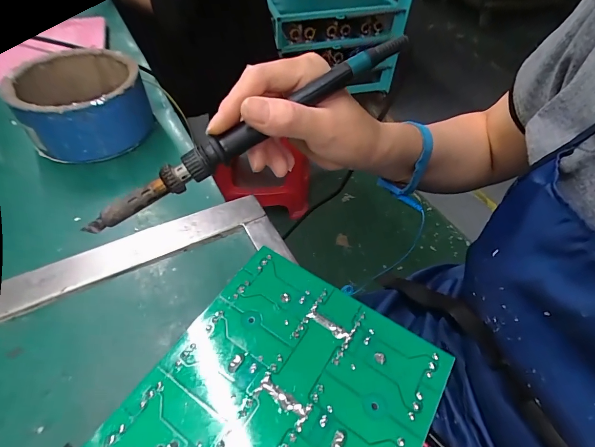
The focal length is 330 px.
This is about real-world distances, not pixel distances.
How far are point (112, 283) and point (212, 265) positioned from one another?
0.249ft

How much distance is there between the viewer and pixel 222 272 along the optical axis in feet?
0.901

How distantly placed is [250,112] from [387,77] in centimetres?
184.7

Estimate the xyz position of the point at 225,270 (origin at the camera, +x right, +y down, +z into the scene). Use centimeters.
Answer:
(-6.0, 3.9, 27.6)

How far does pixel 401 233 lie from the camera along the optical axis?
1.210m

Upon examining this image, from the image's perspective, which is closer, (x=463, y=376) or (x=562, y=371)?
(x=562, y=371)

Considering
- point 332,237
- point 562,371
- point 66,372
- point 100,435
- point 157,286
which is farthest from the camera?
point 332,237

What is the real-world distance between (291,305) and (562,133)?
200mm

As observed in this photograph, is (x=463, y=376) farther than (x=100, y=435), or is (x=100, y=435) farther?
(x=463, y=376)

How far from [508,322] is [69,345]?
28.9 centimetres

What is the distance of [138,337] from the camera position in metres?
0.238

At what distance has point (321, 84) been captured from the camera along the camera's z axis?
20.8cm

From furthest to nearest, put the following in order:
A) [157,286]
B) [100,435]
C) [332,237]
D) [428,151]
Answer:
[332,237]
[428,151]
[157,286]
[100,435]

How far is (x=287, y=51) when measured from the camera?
149.2 centimetres

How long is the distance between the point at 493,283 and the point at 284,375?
0.141 m

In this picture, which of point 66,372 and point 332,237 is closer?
point 66,372

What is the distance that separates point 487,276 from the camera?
0.699ft

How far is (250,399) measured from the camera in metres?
0.162

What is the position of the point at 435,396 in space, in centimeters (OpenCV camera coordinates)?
(6.9, 8.6, 16.5)

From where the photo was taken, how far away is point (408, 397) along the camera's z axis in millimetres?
165

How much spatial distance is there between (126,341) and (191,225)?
0.103 meters

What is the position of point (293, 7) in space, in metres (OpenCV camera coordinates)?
(-0.019, -0.922, 1.415)

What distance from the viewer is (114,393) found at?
0.703ft
